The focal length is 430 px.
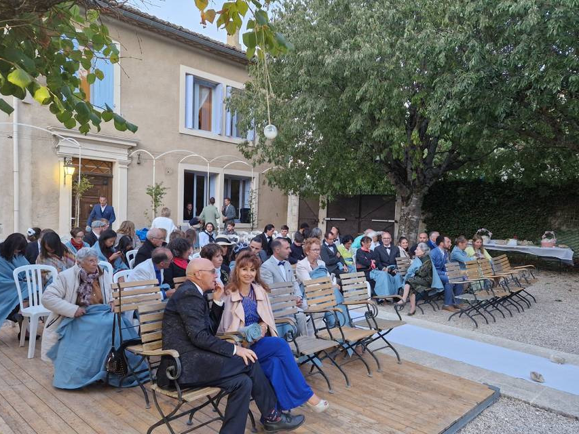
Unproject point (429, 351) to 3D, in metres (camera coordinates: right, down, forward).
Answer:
(1.76, 1.69, 5.36)

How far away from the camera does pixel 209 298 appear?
3.68m

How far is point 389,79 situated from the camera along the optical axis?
31.6 ft

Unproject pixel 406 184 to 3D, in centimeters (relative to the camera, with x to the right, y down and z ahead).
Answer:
(358, -99, 1302)

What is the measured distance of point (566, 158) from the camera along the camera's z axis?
1260cm

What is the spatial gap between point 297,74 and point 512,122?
5.30 meters

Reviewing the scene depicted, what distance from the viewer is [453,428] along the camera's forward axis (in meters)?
3.43

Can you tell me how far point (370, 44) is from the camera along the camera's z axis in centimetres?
948

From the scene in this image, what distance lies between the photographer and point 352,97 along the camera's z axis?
33.8 ft

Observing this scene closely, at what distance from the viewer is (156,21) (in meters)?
12.7

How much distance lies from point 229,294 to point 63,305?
150cm

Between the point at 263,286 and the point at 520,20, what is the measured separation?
24.2ft

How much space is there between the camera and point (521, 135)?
11.3 m

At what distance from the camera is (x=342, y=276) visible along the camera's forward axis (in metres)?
4.99

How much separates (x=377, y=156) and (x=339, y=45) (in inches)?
133

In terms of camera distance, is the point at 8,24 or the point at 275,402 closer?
the point at 8,24

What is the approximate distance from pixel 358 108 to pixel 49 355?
8.77m

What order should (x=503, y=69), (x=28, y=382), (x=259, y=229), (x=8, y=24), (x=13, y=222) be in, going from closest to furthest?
(x=8, y=24), (x=28, y=382), (x=503, y=69), (x=13, y=222), (x=259, y=229)

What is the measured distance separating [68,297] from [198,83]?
39.7ft

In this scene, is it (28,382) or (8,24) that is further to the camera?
(28,382)

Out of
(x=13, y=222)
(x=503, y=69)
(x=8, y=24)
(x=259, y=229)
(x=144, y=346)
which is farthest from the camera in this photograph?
(x=259, y=229)

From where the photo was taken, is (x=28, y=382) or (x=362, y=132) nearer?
(x=28, y=382)

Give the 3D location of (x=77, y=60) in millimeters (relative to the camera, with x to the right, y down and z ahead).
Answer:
(-1488, -1100, 2961)
